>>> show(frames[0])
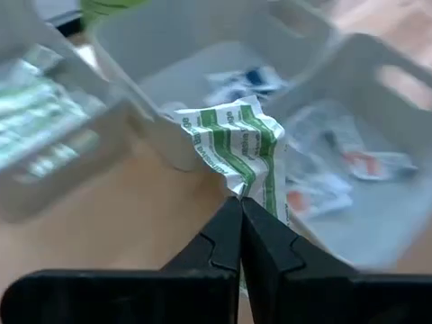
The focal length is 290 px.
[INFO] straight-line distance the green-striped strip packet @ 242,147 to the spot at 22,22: 29 centimeters
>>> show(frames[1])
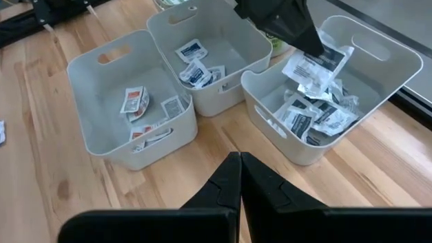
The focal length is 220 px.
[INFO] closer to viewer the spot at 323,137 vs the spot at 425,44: The spot at 323,137
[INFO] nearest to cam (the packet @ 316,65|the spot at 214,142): The packet @ 316,65
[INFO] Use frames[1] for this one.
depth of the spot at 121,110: 37 centimeters
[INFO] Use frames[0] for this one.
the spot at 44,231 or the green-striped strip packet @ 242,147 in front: The green-striped strip packet @ 242,147
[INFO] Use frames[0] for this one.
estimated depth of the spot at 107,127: 22 centimeters
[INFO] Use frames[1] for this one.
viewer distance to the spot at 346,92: 33 centimeters
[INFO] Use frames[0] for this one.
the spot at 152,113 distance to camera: 21 centimeters
